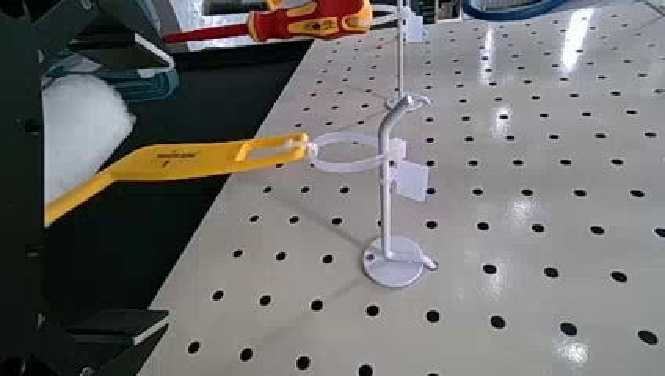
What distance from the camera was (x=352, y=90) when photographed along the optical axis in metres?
0.344

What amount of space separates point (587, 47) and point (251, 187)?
35.0cm

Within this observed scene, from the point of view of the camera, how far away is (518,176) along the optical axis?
0.219 metres

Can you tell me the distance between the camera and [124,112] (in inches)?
7.65

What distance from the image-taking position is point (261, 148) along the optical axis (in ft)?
0.489

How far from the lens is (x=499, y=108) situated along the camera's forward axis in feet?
0.913

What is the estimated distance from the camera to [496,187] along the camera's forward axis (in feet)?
0.706

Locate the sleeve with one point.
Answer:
(82,126)

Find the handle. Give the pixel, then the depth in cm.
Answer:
(188, 159), 15.3 cm

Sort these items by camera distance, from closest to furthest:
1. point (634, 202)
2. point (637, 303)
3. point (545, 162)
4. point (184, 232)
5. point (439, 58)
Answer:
point (637, 303) → point (634, 202) → point (545, 162) → point (184, 232) → point (439, 58)

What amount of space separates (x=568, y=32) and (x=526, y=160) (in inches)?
9.40

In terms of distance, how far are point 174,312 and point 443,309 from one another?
0.463 feet

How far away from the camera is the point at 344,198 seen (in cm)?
23.0

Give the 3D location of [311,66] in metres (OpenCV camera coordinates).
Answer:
(-0.027, -0.149, 0.407)

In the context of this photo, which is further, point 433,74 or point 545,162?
point 433,74

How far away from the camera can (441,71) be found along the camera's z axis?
0.345m

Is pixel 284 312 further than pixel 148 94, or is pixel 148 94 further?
pixel 148 94

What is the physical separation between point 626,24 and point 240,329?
474 millimetres

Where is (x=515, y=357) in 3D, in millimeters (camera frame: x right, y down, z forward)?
(76, 71, 142)
